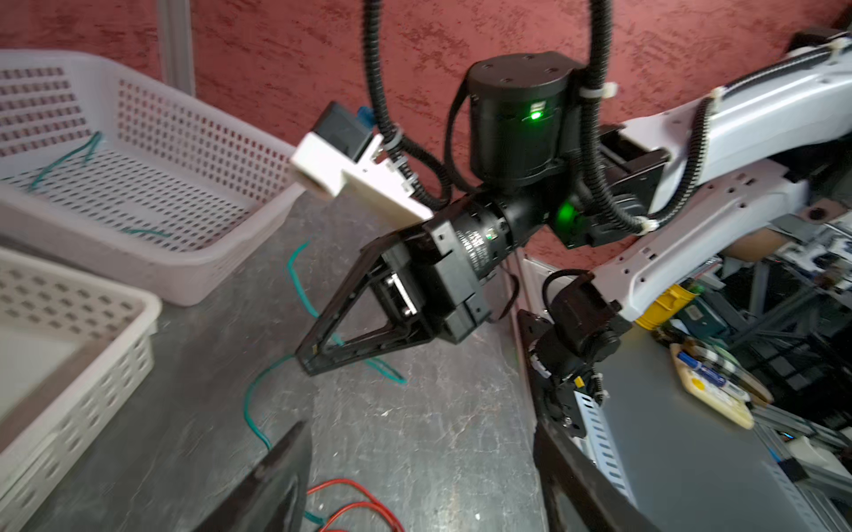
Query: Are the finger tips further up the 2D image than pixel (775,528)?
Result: Yes.
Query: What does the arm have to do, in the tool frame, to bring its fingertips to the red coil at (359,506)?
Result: Left by 0.055 meters, down by 0.205 meters, forward by 0.080 meters.
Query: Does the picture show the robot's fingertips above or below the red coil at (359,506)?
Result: Above.
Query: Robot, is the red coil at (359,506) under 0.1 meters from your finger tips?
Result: No.
